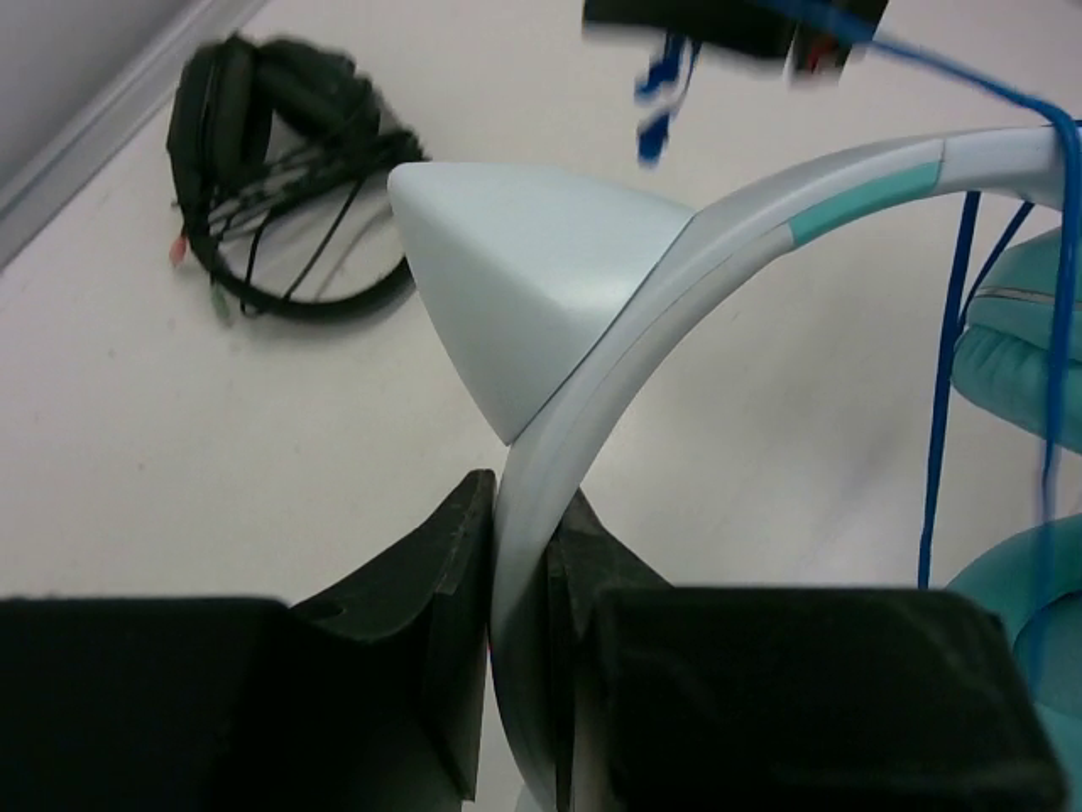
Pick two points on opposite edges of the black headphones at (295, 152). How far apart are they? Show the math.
Physical size ≈ 16.6 cm
Endpoints: (278, 314), (307, 45)
Size in the image = √((307 - 278)² + (314 - 45)²) = 271 px
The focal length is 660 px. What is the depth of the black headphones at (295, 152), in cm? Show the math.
Depth = focal length · physical size / size in the image = 660 · 16.6 / 271 = 40.4 cm
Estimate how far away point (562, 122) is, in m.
0.49
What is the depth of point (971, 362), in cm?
12.6
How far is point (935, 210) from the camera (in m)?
0.49
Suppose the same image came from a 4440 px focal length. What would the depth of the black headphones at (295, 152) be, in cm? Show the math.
Depth = focal length · physical size / size in the image = 4440 · 16.6 / 271 = 272.0 cm
